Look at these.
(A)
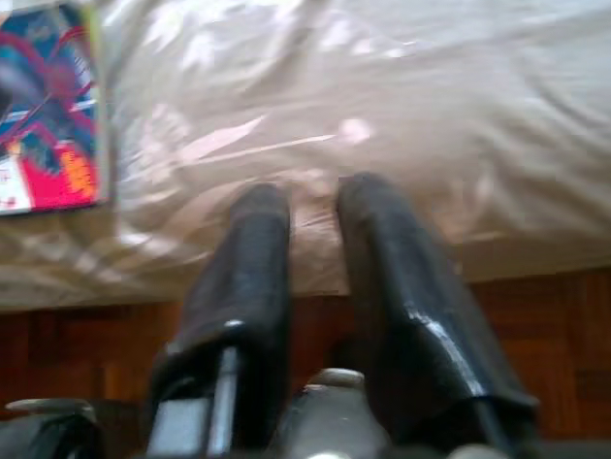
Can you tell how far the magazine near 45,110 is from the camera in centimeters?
27.5 centimeters

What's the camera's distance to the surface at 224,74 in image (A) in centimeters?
29.4 centimeters

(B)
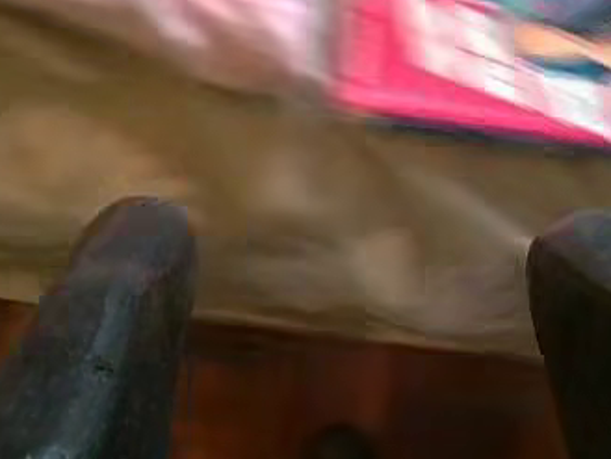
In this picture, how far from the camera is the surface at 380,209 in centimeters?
29.1 centimeters

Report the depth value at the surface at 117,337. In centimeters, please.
6.6 centimeters

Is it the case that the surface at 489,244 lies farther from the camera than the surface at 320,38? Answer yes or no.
yes

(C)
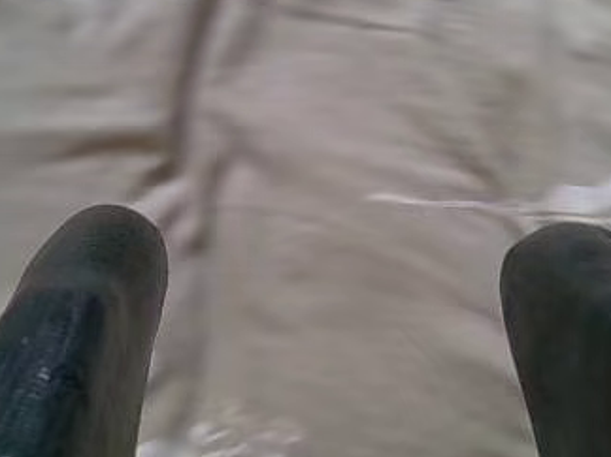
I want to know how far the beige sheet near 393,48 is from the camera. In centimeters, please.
33.1 centimeters

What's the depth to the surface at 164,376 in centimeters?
28.3 centimeters

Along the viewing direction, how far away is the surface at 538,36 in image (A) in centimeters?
29.3 centimeters

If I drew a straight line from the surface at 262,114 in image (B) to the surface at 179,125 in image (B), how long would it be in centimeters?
3.1 centimeters

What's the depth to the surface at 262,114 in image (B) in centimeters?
26.8 centimeters

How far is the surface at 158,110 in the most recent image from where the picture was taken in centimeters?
31.2 centimeters

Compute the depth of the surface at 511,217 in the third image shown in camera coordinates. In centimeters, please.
31.2 centimeters

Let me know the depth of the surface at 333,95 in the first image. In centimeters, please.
29.2 centimeters

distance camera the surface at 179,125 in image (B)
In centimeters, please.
27.1 centimeters

